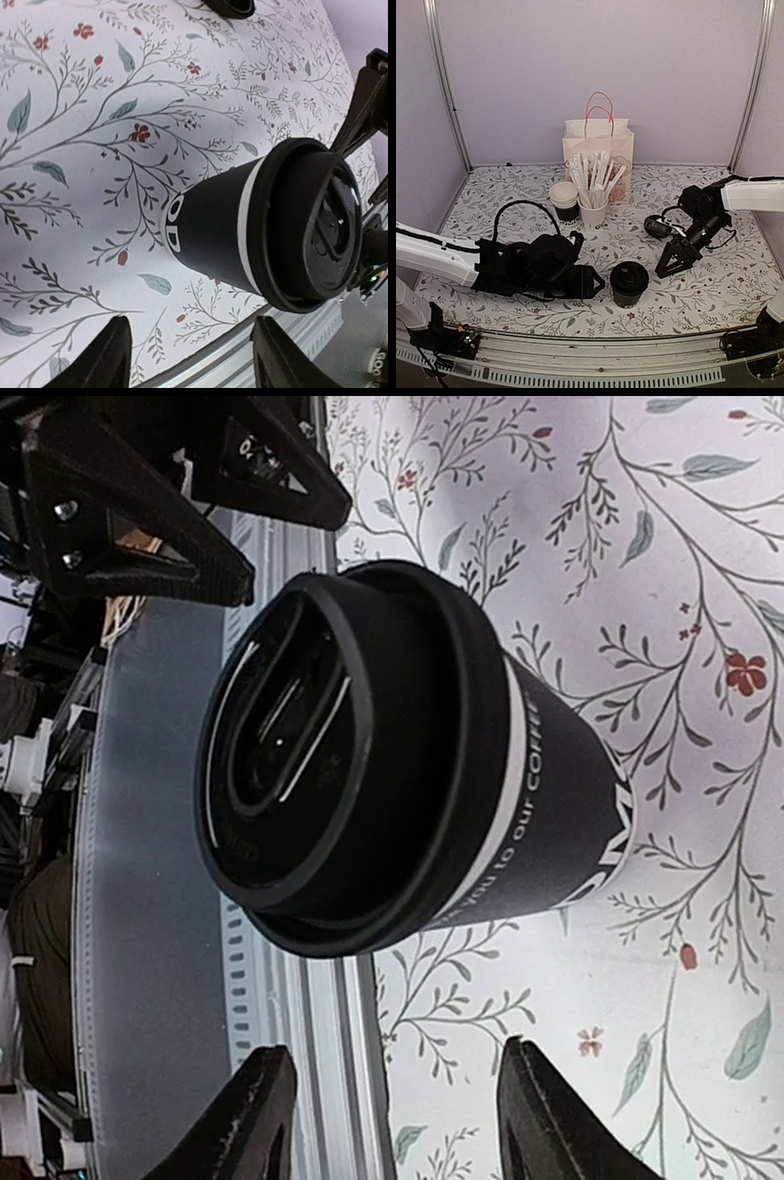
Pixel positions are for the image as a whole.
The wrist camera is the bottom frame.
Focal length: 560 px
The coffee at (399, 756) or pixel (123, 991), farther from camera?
The more distant is pixel (123, 991).

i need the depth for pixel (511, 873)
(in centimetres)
Pixel (511, 873) sits about 11.3 cm away.

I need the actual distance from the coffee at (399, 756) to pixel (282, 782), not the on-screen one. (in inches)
Just about 1.2 in.

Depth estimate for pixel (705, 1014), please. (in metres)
It's about 0.144 m away.

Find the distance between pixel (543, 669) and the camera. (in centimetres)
About 21.2 cm from the camera.

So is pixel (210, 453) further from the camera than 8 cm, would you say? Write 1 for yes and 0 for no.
1

